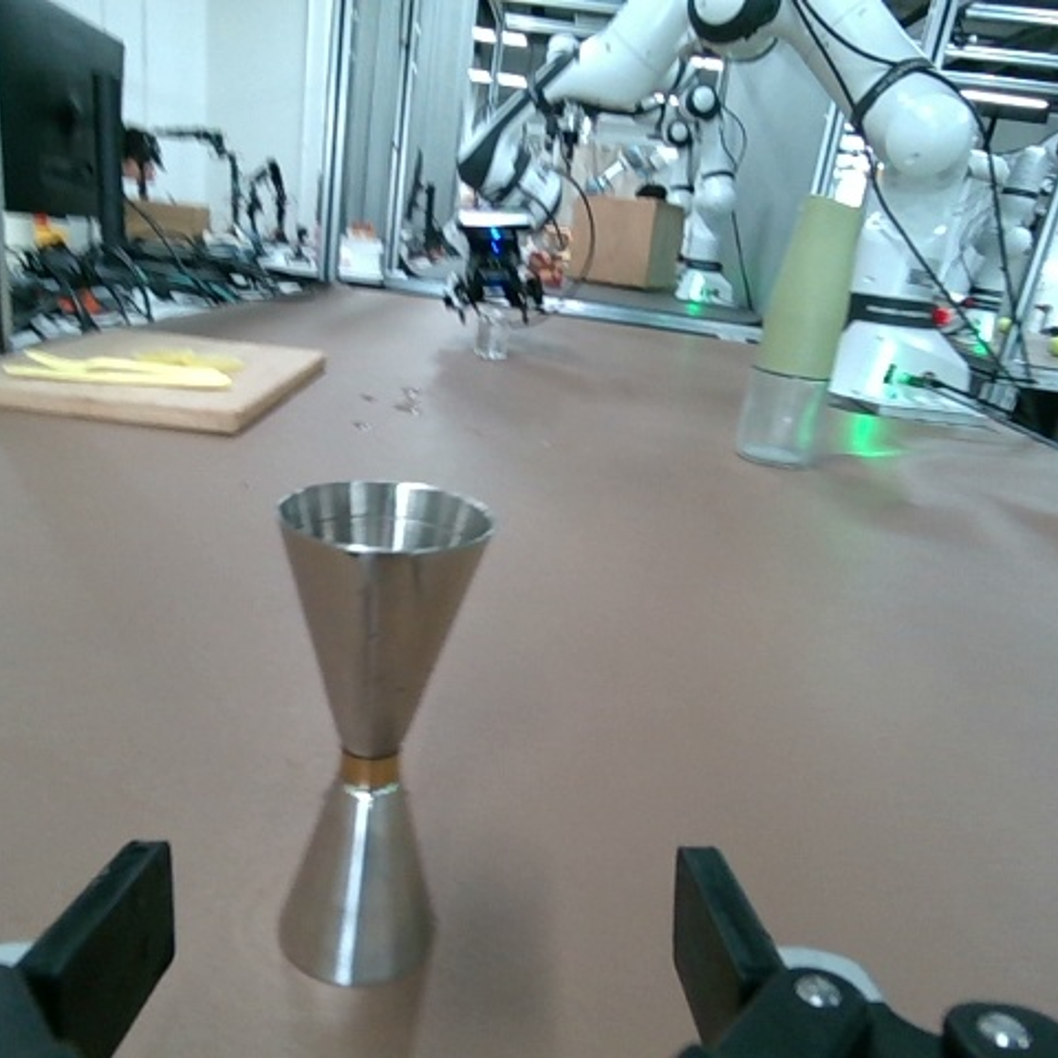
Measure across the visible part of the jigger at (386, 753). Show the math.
True span ≈ 12.3 cm
Endpoints: (385, 483), (388, 979)
Span in the image = √((388 − 385)² + (979 − 483)²) = 496 px
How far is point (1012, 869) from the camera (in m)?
0.279
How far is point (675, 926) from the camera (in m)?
0.147
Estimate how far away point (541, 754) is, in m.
0.309
